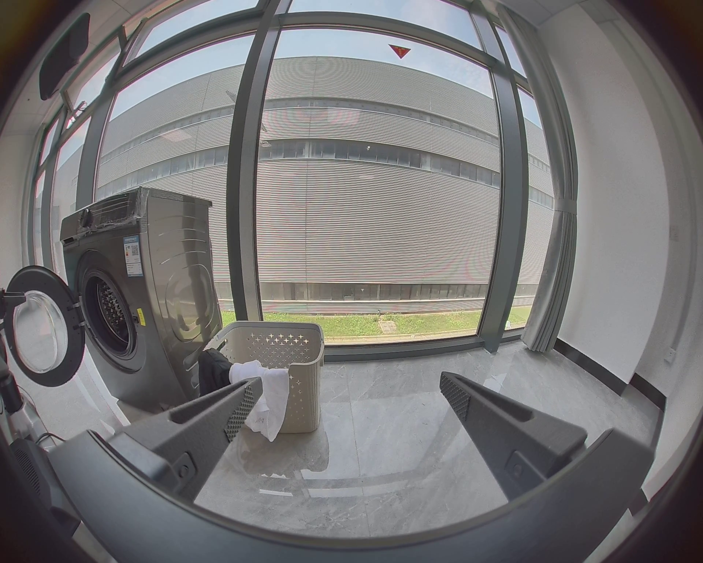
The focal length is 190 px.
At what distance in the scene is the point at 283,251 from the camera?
87.4 cm

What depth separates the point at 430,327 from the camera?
1070mm

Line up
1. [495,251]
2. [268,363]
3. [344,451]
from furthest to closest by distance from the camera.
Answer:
1. [495,251]
2. [268,363]
3. [344,451]

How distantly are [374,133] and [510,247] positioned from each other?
0.962 metres

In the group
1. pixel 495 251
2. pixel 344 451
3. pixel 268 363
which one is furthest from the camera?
pixel 495 251

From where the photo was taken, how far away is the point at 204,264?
0.665 m

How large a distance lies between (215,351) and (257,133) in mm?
926

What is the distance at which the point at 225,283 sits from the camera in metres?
0.806

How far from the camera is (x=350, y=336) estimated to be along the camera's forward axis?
1.034 meters

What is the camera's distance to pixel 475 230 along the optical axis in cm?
93.5

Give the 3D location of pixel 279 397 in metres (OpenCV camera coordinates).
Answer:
(-0.198, 0.333, 0.469)

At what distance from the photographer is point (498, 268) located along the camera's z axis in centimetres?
97.7

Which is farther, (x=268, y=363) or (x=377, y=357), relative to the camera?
(x=377, y=357)

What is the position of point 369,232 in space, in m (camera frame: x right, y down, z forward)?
(0.098, -0.232, 0.893)

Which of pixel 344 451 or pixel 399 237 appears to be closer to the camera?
pixel 344 451

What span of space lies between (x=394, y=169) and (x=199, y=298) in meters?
1.042

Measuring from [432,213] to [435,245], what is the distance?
0.546 ft

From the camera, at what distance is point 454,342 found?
1077 mm

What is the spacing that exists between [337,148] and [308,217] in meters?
0.362

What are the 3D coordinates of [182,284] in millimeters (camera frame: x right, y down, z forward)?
(-572, 13, 521)

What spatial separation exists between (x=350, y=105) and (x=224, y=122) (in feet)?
2.078

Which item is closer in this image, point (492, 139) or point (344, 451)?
point (344, 451)

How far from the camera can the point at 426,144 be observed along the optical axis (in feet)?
2.590
